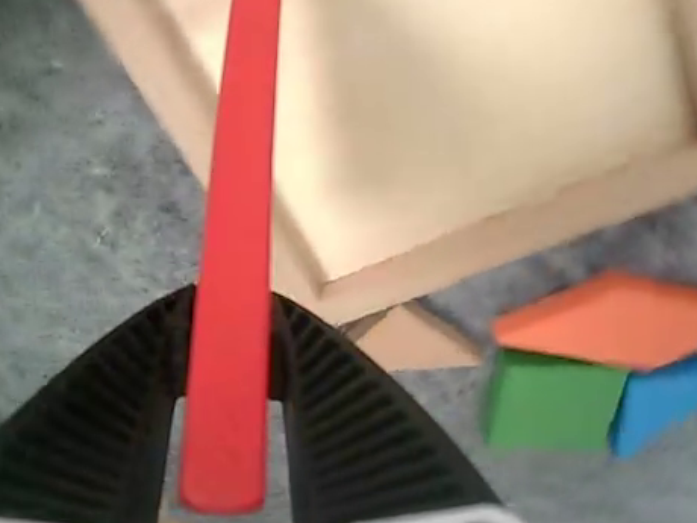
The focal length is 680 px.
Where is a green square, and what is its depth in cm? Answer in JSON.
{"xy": [546, 400], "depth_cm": 20.4}
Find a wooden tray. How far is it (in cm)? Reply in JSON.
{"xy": [512, 65], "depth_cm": 16.1}
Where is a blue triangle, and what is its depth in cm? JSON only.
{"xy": [664, 396], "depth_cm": 20.2}
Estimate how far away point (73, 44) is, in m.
0.164
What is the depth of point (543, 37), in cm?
15.8
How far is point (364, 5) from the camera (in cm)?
15.6
